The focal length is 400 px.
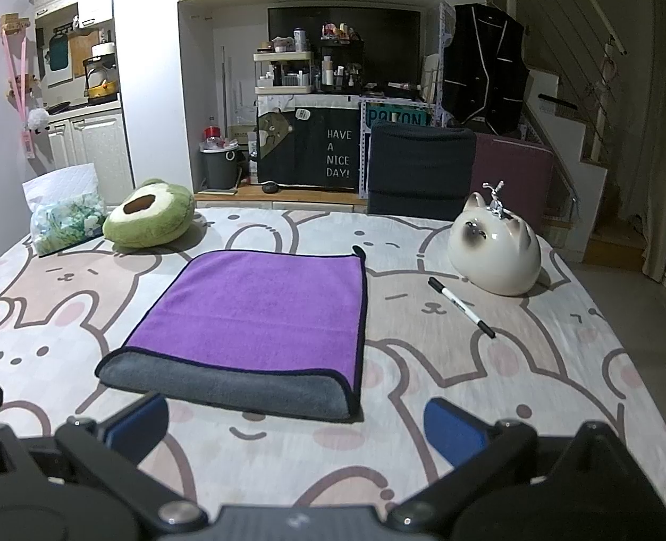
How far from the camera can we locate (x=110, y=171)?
229.6 cm

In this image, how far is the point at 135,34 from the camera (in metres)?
1.815

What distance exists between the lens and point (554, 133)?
1.948 metres

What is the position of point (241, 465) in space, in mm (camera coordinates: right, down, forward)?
(-81, 176, 319)

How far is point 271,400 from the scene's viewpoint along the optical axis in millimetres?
373

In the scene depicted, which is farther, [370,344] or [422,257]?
[422,257]

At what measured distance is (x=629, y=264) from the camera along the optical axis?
89.85 inches

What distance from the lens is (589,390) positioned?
40.4 cm

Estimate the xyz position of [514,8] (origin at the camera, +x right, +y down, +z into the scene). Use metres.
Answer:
(1.012, -1.437, 1.633)

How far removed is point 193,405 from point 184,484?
0.095 meters

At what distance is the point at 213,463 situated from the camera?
0.318 metres

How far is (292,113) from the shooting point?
2159 mm

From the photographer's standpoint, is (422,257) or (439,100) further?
(439,100)

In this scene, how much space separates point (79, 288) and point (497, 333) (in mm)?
644

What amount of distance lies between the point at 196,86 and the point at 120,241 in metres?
1.940

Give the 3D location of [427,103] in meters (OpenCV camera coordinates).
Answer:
(0.535, -0.928, 2.022)

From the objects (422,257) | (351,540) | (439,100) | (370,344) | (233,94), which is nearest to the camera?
(351,540)

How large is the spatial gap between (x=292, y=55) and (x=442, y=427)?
7.487 ft

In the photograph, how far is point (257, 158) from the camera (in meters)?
2.317

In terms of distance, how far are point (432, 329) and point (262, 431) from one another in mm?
258

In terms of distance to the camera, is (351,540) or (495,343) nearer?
(351,540)

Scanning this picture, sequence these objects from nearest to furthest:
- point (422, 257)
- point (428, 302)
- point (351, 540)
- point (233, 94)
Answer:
1. point (351, 540)
2. point (428, 302)
3. point (422, 257)
4. point (233, 94)

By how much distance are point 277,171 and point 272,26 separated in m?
0.986
